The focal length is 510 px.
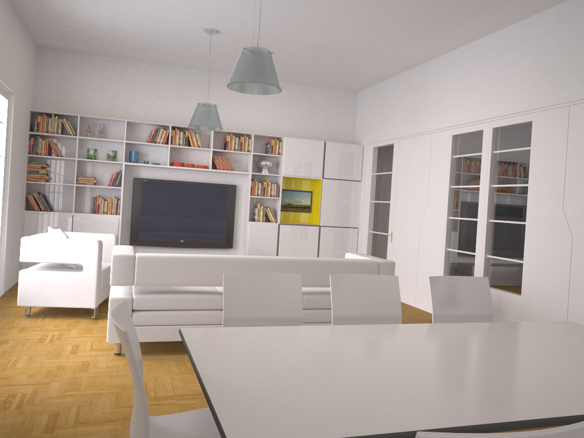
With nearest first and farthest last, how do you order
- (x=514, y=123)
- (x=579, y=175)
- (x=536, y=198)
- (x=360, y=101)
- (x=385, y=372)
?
(x=385, y=372)
(x=579, y=175)
(x=536, y=198)
(x=514, y=123)
(x=360, y=101)

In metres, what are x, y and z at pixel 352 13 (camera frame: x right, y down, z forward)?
(0.67, -2.16, 5.61)

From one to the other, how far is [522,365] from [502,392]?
1.36 ft

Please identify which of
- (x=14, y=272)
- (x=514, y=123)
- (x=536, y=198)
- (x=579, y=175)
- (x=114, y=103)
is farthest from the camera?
(x=114, y=103)

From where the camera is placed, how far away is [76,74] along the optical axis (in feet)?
25.7

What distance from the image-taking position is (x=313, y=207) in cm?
905

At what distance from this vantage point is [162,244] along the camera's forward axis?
8161 millimetres

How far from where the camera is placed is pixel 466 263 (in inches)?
245

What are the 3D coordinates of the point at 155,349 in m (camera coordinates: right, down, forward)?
(-1.19, 1.24, 4.42)

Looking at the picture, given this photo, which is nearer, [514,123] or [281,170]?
[514,123]

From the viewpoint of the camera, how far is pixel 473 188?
6.20m

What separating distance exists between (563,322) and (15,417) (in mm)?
3331

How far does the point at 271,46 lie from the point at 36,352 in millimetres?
4779

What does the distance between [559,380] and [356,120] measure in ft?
25.3

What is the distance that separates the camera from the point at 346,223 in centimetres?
893

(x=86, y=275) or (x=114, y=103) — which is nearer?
(x=86, y=275)

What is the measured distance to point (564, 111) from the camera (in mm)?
4907

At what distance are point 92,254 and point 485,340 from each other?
13.5 ft

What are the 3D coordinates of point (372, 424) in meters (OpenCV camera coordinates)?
(0.23, 0.62, 1.46)

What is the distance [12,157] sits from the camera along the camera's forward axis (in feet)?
21.0

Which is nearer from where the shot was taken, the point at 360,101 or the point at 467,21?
the point at 467,21

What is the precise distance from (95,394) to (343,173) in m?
6.22

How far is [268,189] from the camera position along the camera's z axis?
856 cm
